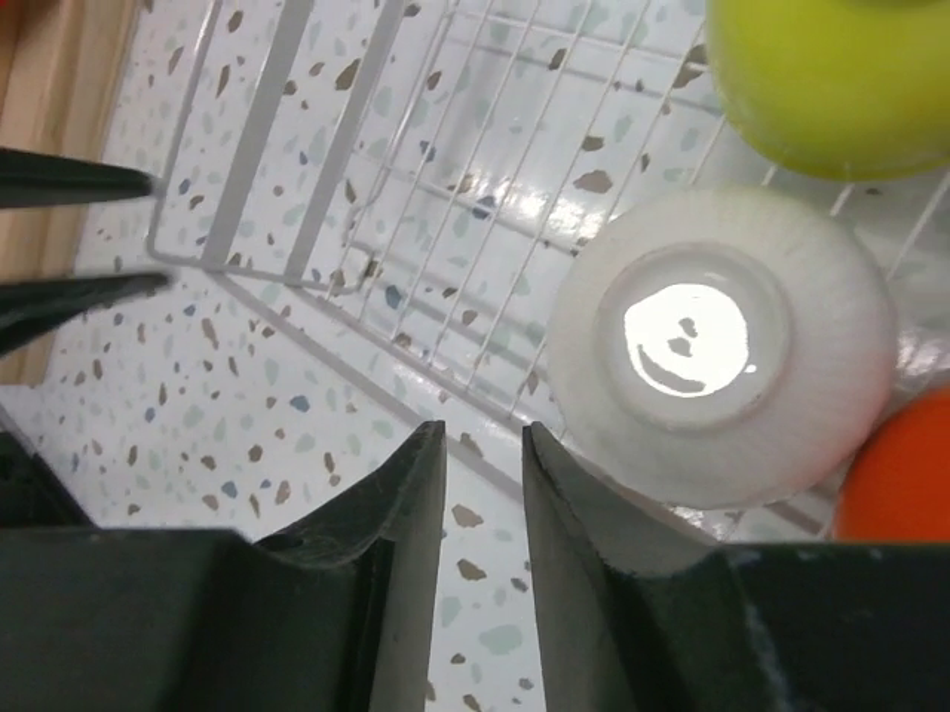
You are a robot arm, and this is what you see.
Quick check: the white bowl wider than 80 millimetres? Answer yes or no. -> yes
From where this photo was taken, how far away is the white bowl? -> 162 millimetres
